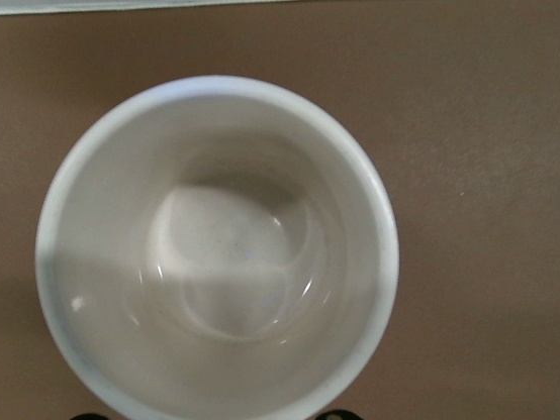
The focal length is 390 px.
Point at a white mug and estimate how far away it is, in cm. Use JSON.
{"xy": [217, 241], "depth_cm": 18.2}
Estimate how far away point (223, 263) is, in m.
0.183
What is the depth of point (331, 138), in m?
0.111
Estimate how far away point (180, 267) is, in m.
0.182
